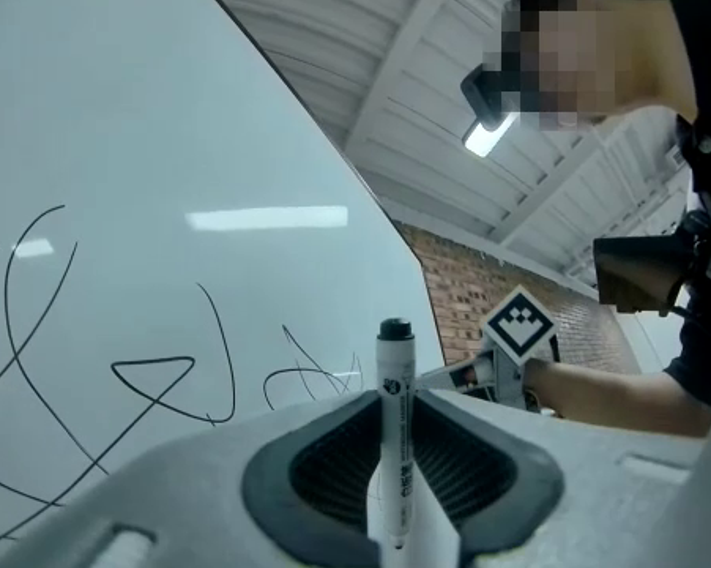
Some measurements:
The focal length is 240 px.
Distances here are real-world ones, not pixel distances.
Next, the distance between pixel (538, 226) and pixel (543, 229).
0.112 metres

At which pixel can you see the white marker, and how far away, in m?
(394, 434), 0.095 metres

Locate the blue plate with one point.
not in the image

Along the viewing direction, how far away is pixel (207, 163)?
0.182 metres

